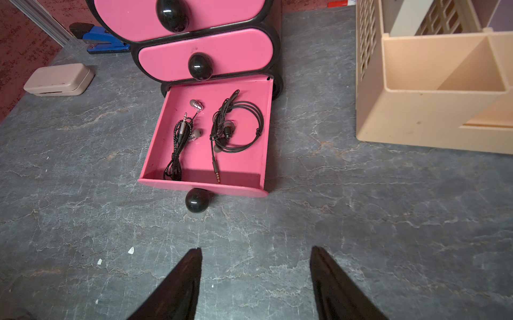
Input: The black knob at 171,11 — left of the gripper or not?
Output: Yes.
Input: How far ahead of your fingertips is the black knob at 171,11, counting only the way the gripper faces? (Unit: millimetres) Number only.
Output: 141
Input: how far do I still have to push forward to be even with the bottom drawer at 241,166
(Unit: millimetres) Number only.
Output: 161
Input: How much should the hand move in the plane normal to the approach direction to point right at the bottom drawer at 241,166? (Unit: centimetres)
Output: left: 1.8; down: 3.8
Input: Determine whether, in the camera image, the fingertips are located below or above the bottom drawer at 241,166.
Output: Below.
